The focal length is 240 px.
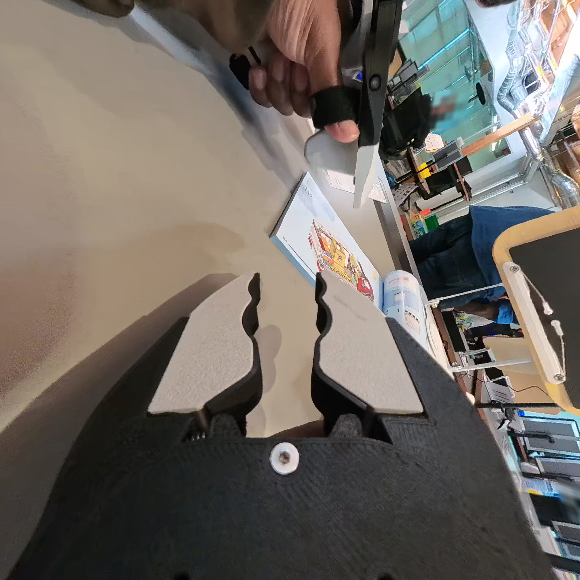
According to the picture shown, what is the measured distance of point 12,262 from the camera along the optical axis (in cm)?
8.4

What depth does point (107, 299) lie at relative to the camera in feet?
0.331

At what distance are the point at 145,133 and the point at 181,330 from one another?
0.122 m

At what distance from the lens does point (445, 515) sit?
4.2 centimetres

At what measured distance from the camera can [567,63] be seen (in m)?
3.226

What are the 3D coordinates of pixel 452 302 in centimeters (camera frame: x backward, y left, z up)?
(-102.8, -68.9, -5.4)

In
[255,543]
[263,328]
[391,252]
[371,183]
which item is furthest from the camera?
[391,252]

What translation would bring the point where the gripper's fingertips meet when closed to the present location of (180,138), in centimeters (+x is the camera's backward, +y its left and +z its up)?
(-1.1, 6.9, 8.8)

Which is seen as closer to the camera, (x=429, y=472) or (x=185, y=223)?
(x=429, y=472)

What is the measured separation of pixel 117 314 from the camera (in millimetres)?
102

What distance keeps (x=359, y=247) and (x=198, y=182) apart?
24.3 centimetres

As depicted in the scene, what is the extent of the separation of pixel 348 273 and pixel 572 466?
274.2cm

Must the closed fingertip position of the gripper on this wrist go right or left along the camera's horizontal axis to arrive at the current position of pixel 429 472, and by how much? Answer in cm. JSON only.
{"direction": "right", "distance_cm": 2.8}

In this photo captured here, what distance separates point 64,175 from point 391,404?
0.150 meters

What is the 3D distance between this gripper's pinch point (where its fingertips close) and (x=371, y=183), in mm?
129

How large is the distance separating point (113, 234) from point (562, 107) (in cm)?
643.6

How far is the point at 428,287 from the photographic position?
114.0 cm

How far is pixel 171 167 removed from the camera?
0.144m

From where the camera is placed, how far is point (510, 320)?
1036 mm

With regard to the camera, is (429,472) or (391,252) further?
(391,252)

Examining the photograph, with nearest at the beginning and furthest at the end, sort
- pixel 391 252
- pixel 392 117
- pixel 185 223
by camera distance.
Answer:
pixel 185 223, pixel 391 252, pixel 392 117

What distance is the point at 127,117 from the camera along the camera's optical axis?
0.132 m

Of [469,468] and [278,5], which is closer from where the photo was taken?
[469,468]

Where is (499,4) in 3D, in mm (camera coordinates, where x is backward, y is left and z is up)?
(-160, -138, 188)

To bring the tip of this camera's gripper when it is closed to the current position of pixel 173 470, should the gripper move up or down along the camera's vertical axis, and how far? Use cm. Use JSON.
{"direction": "down", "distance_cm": 4.4}

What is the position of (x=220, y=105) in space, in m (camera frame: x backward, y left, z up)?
(-0.198, 0.056, 0.150)

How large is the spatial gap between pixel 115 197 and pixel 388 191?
24.81 inches
